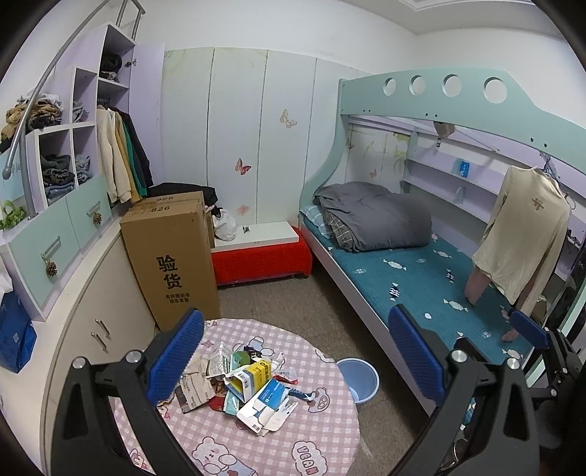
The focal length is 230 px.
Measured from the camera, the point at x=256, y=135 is 1.56 m away.
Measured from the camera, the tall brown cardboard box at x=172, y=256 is 1.06 m away.
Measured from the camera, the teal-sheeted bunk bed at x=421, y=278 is 1.28 m away.
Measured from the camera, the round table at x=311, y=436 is 0.34 m away.
